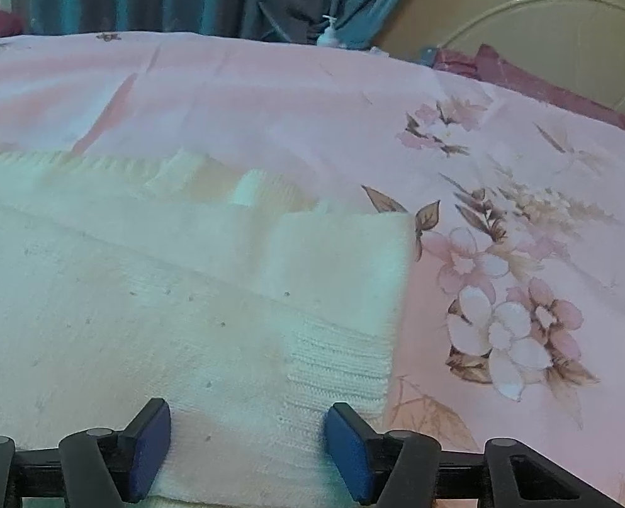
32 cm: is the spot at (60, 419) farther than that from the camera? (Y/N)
N.
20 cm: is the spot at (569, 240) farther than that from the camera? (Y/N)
Y.
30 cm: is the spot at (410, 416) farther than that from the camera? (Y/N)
N.
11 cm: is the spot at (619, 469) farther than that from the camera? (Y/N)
Y.
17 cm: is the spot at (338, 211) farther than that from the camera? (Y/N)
Y.
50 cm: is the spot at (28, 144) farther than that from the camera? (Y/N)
N.
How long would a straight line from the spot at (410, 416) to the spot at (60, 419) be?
~13 cm
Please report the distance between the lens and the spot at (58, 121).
Estimated at 27 cm.
